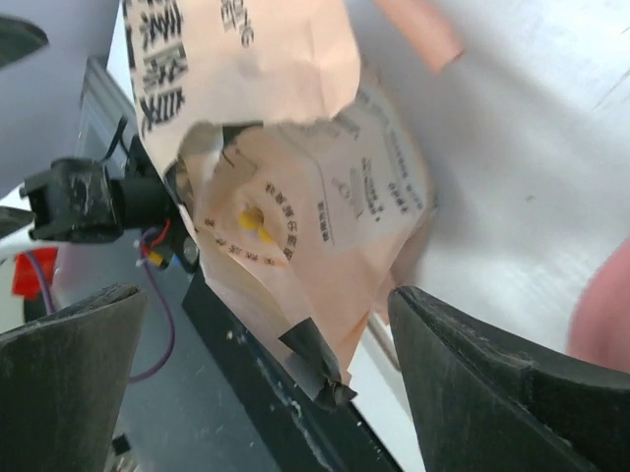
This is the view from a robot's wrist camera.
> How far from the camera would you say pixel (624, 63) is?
roughly 21.8 centimeters
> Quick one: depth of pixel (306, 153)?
roughly 19.7 centimeters
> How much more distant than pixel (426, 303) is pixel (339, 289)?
roughly 7.6 centimeters
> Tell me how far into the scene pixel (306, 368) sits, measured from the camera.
roughly 15.2 centimeters
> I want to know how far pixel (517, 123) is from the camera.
roughly 25.1 centimeters
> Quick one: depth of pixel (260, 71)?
roughly 16.6 centimeters
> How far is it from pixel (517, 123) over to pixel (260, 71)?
roughly 16.0 centimeters
